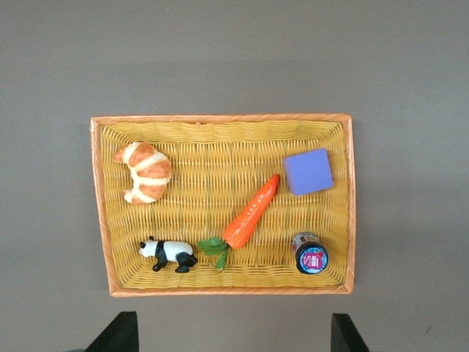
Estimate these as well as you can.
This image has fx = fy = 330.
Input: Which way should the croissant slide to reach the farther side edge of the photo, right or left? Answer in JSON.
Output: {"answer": "right"}
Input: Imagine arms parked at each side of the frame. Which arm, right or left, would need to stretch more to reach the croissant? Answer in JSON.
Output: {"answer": "right"}
